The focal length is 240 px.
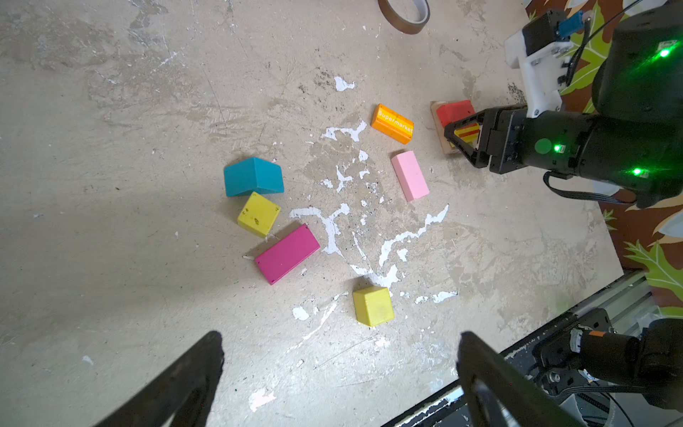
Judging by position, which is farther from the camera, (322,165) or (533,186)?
(533,186)

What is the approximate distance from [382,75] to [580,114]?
0.23 metres

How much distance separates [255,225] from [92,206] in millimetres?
134

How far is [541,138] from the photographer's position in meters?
0.25

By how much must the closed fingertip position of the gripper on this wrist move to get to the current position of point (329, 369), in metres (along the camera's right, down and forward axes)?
(-0.011, 0.101, 0.150)

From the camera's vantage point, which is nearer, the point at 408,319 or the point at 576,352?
the point at 408,319

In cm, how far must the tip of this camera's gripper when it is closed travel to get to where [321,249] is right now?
17.5

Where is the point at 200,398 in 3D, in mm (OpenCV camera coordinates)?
(-48, 60, 81)

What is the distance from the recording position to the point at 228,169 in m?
0.24

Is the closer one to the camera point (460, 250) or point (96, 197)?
point (96, 197)

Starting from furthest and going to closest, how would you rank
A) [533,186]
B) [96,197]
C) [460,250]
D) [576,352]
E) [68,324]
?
[533,186] → [576,352] → [460,250] → [96,197] → [68,324]

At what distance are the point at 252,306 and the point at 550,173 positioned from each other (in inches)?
13.33

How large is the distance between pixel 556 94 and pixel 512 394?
12.96 inches

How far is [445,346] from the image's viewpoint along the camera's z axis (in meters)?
0.30

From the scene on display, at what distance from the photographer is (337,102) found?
12.45 inches

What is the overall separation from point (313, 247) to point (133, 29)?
0.28m

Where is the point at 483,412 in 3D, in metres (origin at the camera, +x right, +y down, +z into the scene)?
(0.048, 0.063, 0.080)

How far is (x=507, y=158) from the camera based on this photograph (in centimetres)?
27.2

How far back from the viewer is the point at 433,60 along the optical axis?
1.331 ft

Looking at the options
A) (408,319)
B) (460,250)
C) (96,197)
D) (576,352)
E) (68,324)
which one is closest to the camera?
(68,324)

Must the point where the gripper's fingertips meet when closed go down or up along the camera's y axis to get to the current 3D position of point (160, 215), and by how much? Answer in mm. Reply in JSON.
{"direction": "up", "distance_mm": 47}

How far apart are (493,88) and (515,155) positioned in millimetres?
252

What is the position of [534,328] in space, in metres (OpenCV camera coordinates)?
(0.293, 0.168, 0.363)

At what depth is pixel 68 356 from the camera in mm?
179

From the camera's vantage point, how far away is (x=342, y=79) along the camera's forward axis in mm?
328

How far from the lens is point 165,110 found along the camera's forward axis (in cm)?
23.9

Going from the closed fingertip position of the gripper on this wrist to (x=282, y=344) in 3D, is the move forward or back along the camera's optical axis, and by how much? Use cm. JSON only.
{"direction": "forward", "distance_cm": 13.9}
